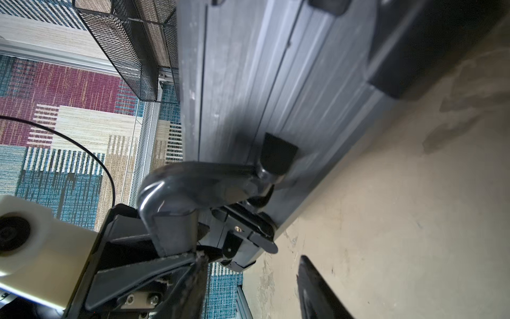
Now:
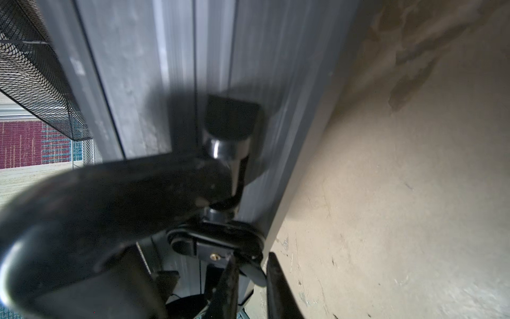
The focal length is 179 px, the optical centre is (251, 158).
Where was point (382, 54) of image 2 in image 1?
[429, 97]
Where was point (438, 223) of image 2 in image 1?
[437, 266]
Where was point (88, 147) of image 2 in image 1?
[148, 107]
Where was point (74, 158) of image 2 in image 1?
[137, 114]
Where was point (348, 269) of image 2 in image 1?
[344, 281]
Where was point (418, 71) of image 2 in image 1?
[458, 123]
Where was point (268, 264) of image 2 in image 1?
on the gripper
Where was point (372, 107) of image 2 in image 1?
[405, 143]
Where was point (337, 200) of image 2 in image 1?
[351, 217]
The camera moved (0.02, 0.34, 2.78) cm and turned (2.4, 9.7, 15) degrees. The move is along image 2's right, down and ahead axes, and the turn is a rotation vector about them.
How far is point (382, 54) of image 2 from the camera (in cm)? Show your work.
Match in image 1: (429, 97)
Lens distortion: small, but non-square pixels can throw off triangulation
Depth ≈ 13.3 cm
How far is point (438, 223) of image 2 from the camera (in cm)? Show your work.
Match in image 1: (437, 266)
Lens distortion: small, but non-square pixels can throw off triangulation
Depth ≈ 11.7 cm
